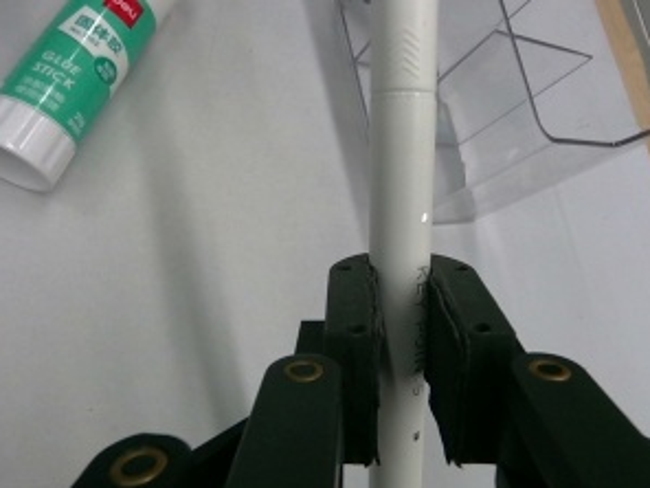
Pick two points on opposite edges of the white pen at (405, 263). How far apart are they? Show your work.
Physical span: about 1.1 cm
Edges: (371, 263), (428, 264)
Apparent span = sqrt((428 - 371)^2 + (264 - 263)^2) = 57 px
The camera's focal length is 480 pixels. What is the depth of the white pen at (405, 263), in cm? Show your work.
Depth = focal length * physical span / apparent span = 480 * 1.1 / 57 = 9.3 cm
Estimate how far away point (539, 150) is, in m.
0.154
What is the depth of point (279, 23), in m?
0.218
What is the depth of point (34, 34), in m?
0.161
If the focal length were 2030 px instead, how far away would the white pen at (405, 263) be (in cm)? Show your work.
Depth = focal length * physical span / apparent span = 2030 * 1.1 / 57 = 39.2 cm
